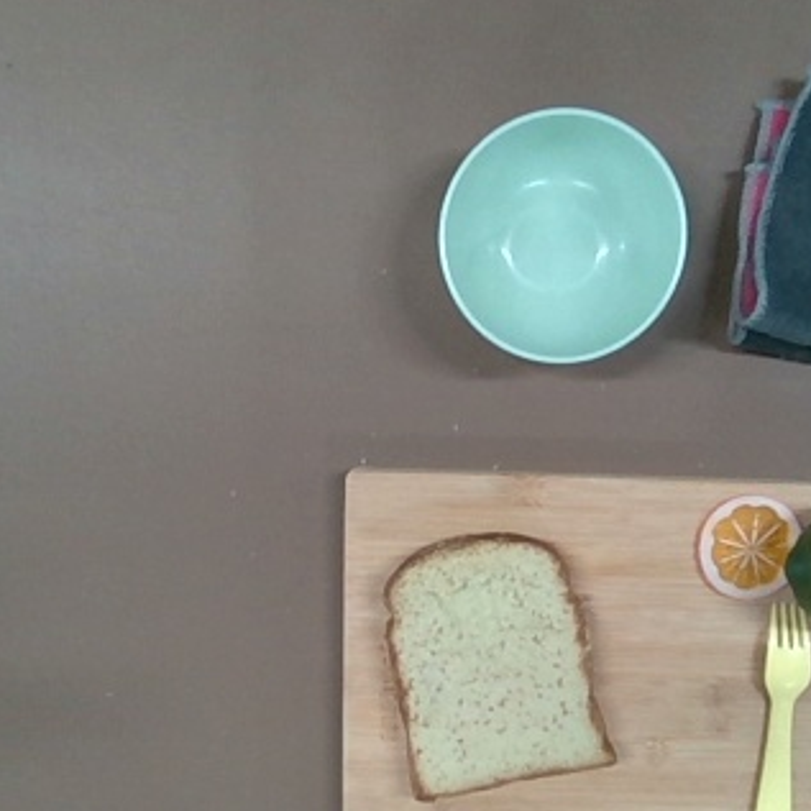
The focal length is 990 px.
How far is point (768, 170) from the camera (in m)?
0.504
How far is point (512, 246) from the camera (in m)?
0.518
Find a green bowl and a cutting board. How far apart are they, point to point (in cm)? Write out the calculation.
Green bowl: at (564, 208), depth ≈ 51.1 cm
Cutting board: at (676, 648), depth ≈ 55.4 cm
Gap across the image ≈ 24.3 cm
Depth gap = 55.4 − 51.1 = 4.3 cm
Straight-line distance = √(gap across the image² + depth gap²) = √(24.3² + 4.3²) = 24.7 cm
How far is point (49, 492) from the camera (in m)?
0.561
